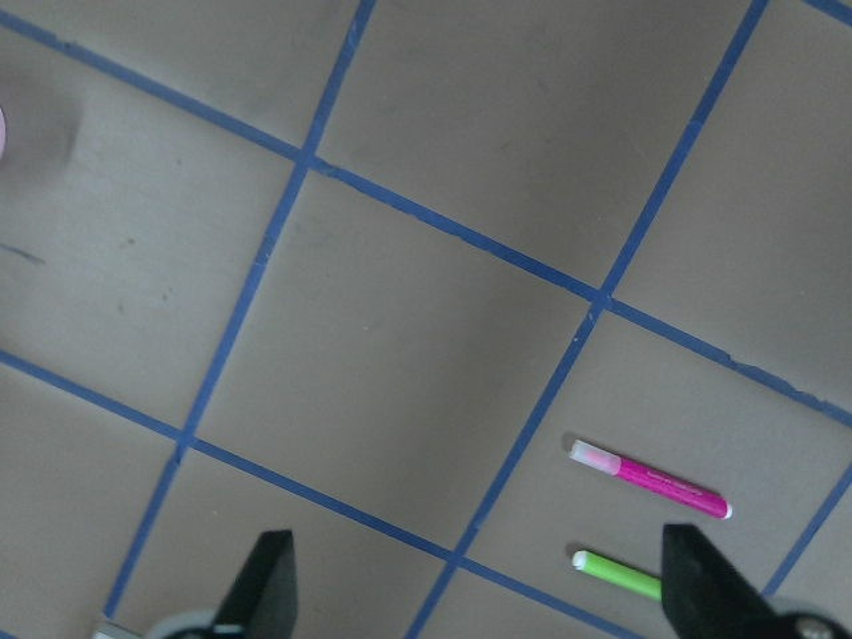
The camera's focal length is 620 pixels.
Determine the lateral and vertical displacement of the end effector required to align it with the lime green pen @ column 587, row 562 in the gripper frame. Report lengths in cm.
11.3 centimeters right, then 17.0 centimeters down
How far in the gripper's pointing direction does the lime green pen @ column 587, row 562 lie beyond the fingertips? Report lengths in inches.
12.3 inches
